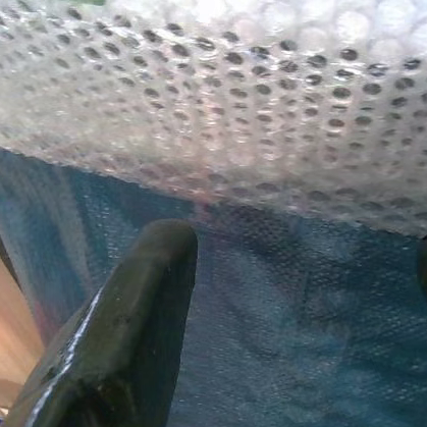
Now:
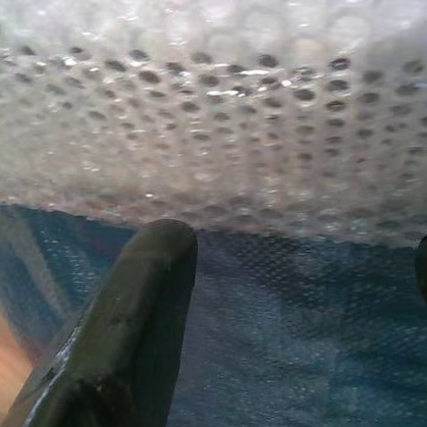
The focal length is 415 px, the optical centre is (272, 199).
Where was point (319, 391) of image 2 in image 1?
[327, 373]
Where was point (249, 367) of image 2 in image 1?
[264, 344]
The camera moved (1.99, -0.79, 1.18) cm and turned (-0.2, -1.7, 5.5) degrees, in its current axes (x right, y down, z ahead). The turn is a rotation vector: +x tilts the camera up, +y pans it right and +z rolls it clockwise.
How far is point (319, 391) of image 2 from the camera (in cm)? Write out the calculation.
Match in image 1: (327, 373)
Lens distortion: small
Without the rotation = (327, 373) rotated by (0.2, 1.7, -5.5) degrees = (356, 365)
Disparity in x = 356 − 319 = 37 px
Pixels from centre = 356 − 272 = 84 px
Depth = (focal length × move right − pixels from centre × move ahead) ÷ disparity = (415 × 1.99 − 84 × 1.18) ÷ 37 = (825.85 − 99.12) ÷ 37 = 726.73 ÷ 37 = 19.6 cm
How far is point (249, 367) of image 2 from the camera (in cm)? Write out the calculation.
Match in image 1: (264, 344)
Lens distortion: small
Without the rotation = (264, 344) rotated by (0.2, 1.7, -5.5) degrees = (290, 342)
Disparity in x = 290 − 249 = 41 px
Pixels from centre = 290 − 272 = 18 px
Depth = (focal length × move right − pixels from centre × move ahead) ÷ disparity = (415 × 1.99 − 18 × 1.18) ÷ 41 = (825.85 − 21.24) ÷ 41 = 804.61 ÷ 41 = 19.6 cm
